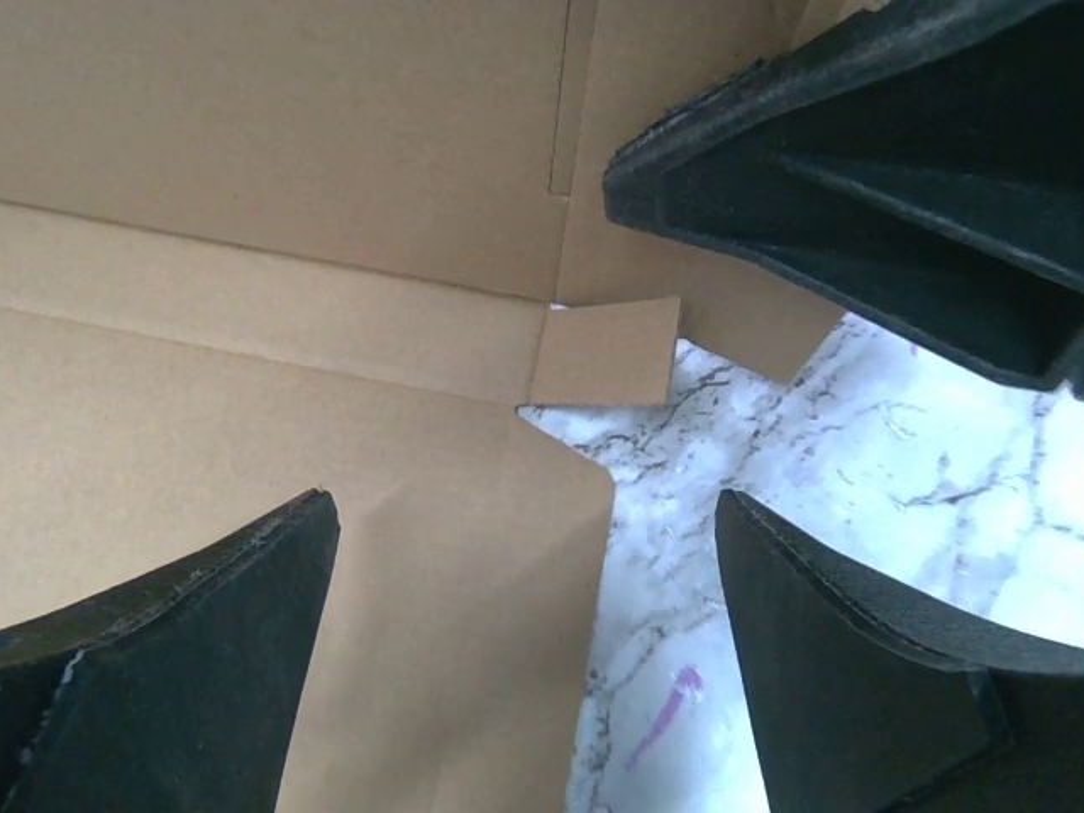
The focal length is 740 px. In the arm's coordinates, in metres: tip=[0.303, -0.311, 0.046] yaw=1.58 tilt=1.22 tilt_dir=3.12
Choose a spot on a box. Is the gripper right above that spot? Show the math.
Box: at (221, 224)
Where the gripper would land: (519, 535)
Gap right in the picture ≈ -0.076 m
Gap up in the picture ≈ 0.076 m
Picture right, in the arm's axes = (cos(yaw), sin(yaw)) = (cos(1.58), sin(1.58)) = (-0.009, 1.000)
Picture up, in the arm's axes = (-sin(yaw), cos(yaw)) = (-1.000, -0.009)
Move = gap right × picture right + gap up × picture up = -0.076 × (-0.009, 1.000) + 0.076 × (-1.000, -0.009) = (-0.075, -0.077) m
Target = tip + move = (0.303, -0.311) + (-0.075, -0.077) = (0.228, -0.388) m
Distance to move = √((-0.075)² + (-0.077)²) = 0.107 m
Lined up (within 0.02 m)? 0.107 ≥ 0.02, so no
